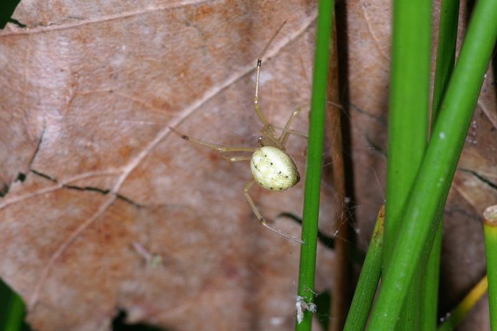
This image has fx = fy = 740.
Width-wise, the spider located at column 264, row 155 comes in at 1.0 centimetres.
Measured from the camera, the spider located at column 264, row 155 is 5.8 centimetres away.
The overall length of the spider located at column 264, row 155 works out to 1.6 centimetres.
